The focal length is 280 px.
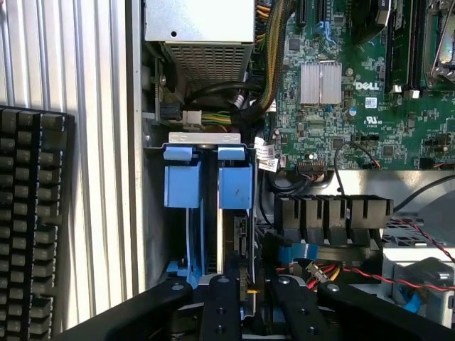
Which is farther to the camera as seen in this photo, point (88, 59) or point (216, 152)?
point (88, 59)

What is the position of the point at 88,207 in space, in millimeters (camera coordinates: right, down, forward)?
(-170, 42, 340)

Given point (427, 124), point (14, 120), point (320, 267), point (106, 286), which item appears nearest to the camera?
point (320, 267)

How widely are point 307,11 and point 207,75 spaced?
0.157 m

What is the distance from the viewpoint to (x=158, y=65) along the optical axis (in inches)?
7.19

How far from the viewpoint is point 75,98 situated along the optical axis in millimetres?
327

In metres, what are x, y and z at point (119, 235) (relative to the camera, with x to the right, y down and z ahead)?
(-0.134, 0.077, 0.347)

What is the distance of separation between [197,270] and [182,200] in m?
0.070

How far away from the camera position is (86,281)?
35.0 centimetres

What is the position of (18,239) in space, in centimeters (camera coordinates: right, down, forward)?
(-22.8, 7.2, 30.2)

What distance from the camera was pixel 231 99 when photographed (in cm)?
31.1

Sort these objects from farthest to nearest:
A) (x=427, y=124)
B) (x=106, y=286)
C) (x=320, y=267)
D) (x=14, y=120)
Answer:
(x=106, y=286)
(x=427, y=124)
(x=14, y=120)
(x=320, y=267)

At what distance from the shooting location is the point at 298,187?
0.305m

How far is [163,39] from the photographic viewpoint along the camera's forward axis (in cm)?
15.9

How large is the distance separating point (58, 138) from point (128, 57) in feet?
0.654

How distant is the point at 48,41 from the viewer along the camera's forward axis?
0.321 m

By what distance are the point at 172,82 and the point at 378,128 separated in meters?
0.238

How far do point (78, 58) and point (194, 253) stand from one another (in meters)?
0.269

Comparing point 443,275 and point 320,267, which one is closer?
point 443,275

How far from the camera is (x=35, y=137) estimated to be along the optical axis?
0.297 metres

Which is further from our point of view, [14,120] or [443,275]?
[14,120]

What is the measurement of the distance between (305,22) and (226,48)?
171mm

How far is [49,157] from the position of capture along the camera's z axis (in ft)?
0.968
